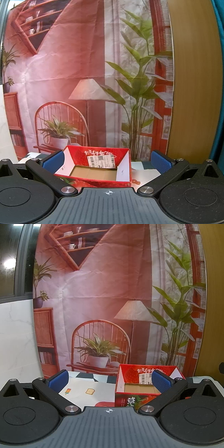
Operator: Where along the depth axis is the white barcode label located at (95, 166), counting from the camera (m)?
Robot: 0.656 m
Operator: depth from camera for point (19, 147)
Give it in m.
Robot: 0.962 m
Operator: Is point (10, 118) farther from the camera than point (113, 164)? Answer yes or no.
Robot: yes
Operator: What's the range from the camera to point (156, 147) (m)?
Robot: 0.829 m
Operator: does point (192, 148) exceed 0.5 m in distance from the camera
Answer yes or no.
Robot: yes
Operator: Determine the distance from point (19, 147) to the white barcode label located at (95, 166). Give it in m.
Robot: 0.817 m
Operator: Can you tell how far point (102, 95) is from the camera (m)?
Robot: 0.802 m
